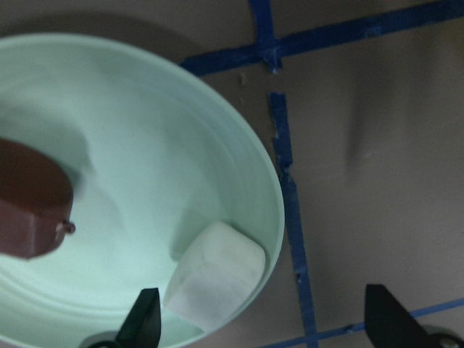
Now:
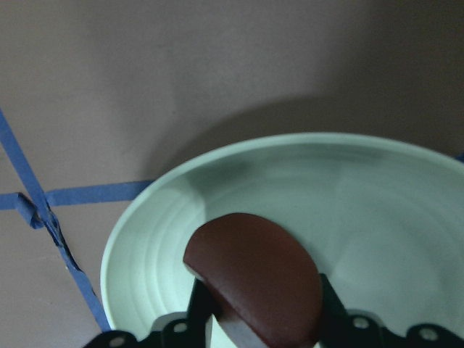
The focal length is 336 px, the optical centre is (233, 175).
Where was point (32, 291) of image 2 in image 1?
out of view
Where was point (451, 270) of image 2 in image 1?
[207, 162]
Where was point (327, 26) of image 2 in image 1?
out of view
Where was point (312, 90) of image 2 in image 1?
[44, 16]
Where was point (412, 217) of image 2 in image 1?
[161, 121]
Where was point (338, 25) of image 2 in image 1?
out of view
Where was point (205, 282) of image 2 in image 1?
moved
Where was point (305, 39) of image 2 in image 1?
out of view
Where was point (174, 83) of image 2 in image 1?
out of view
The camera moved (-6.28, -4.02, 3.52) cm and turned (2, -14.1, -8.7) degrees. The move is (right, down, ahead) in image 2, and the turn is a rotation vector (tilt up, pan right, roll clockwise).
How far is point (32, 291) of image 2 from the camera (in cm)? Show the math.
In image 1: out of view, so can't triangulate
Depth ~ 21.7 cm
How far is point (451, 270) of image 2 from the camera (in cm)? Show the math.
In image 1: (207, 162)
Lens distortion: small
Without the rotation = (207, 162) rotated by (-2, 14.1, 8.7) degrees = (291, 176)
Disparity in x = 291 - 451 = -160 px
Pixels from centre = 291 - 233 = 58 px
Depth = (focal length * move right - pixels from centre * move ahead) / disparity = (336 * (-6.28) - 58 * 3.52) / (-160) = (-2110.08 - 204.16) / (-160) = -2314.24 / (-160) = 14.5 cm
